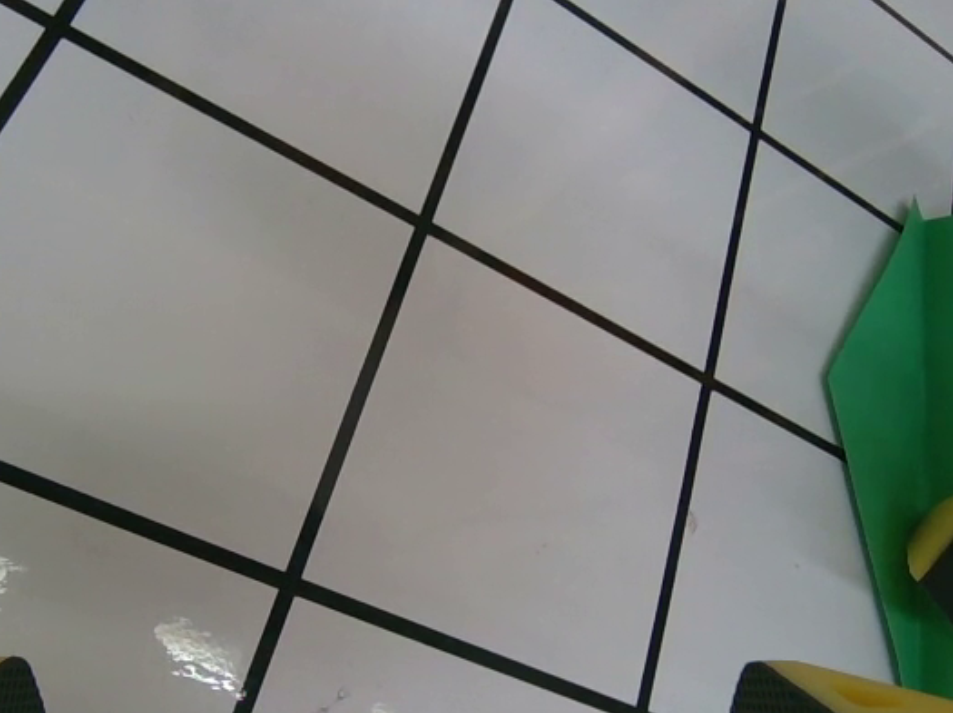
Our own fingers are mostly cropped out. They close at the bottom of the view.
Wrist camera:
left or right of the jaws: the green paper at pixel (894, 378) right
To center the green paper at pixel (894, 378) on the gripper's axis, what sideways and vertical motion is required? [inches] right by 7.0 in, then down by 0.8 in
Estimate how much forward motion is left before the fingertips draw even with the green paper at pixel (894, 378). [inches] around 6.4 in
